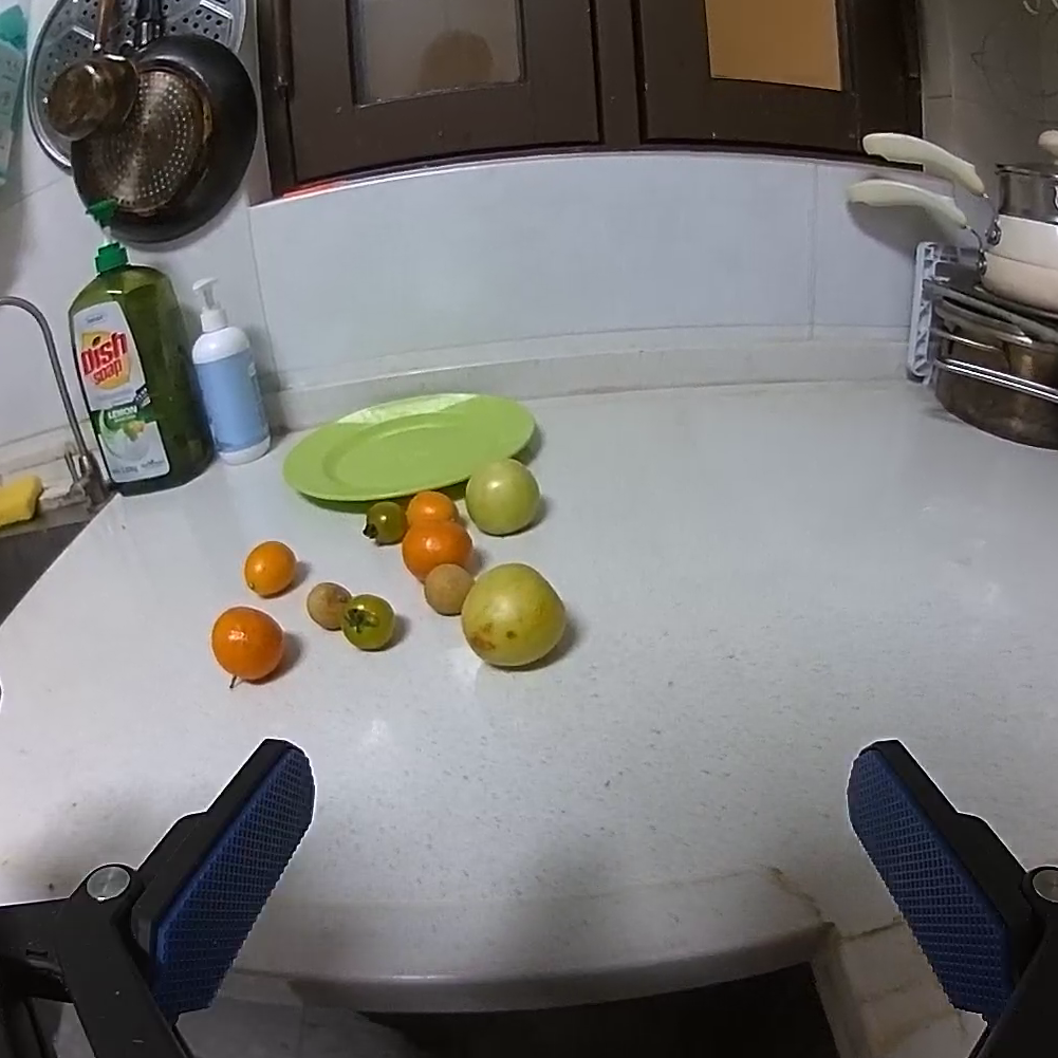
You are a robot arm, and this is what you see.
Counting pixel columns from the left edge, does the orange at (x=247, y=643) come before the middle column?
Yes
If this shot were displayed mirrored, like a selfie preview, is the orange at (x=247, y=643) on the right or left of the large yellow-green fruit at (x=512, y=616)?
Right
